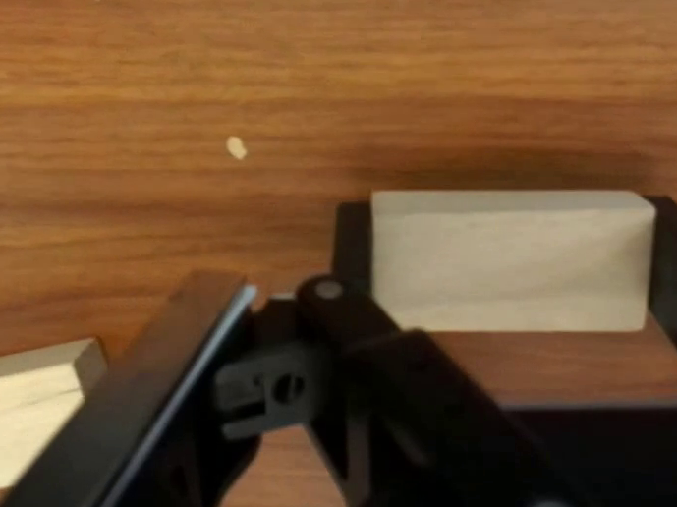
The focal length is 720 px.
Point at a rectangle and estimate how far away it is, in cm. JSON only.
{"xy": [513, 261], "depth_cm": 15.7}
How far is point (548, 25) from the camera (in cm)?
16.5
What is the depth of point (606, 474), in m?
0.084
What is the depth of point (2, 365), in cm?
18.9
